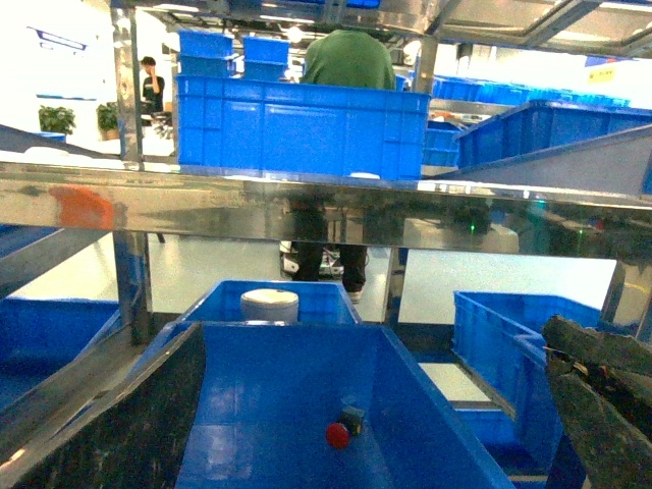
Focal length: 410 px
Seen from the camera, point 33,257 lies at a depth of 0.647 meters.
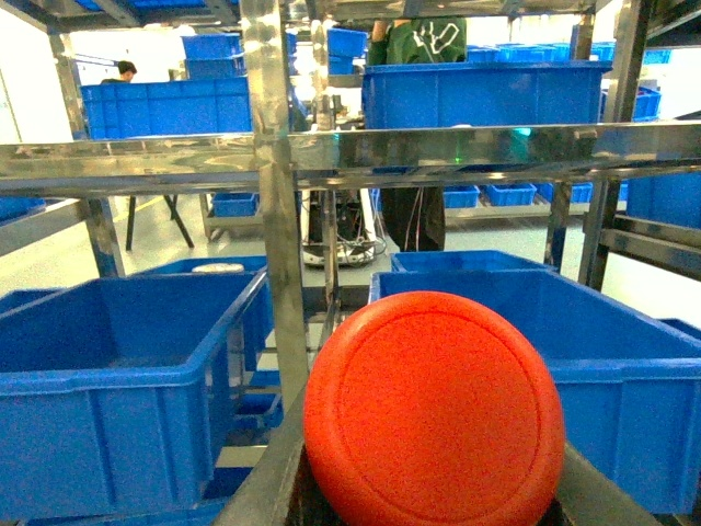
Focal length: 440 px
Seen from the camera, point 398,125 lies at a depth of 0.883 meters.
